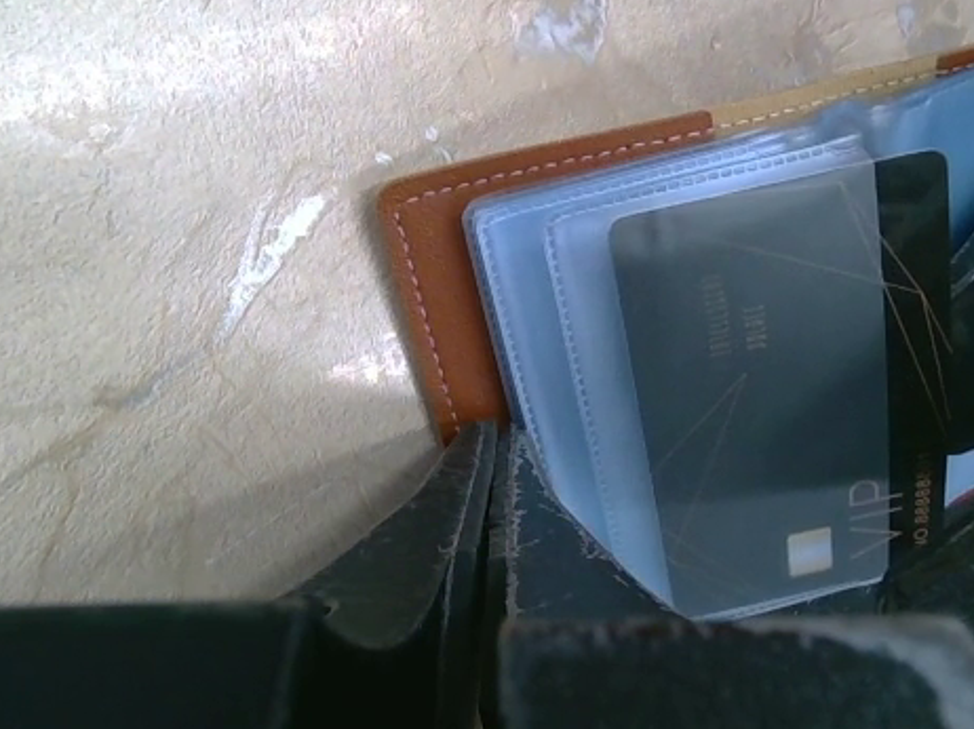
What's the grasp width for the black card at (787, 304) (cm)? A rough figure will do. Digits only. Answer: 5
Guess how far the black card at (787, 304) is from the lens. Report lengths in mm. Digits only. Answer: 135
